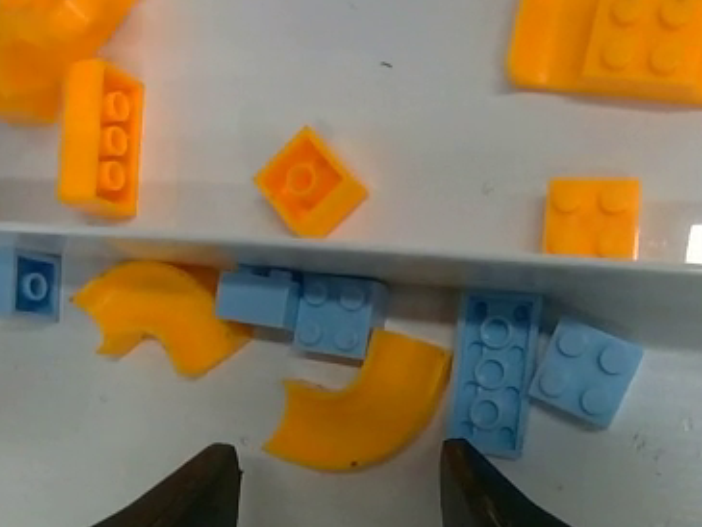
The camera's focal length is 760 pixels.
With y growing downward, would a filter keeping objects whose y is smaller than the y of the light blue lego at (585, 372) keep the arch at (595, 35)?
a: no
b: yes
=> b: yes
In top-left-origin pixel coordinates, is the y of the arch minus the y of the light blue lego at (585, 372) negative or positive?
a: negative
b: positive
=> a: negative
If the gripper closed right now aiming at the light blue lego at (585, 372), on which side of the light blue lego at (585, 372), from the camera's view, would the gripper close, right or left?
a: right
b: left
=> b: left
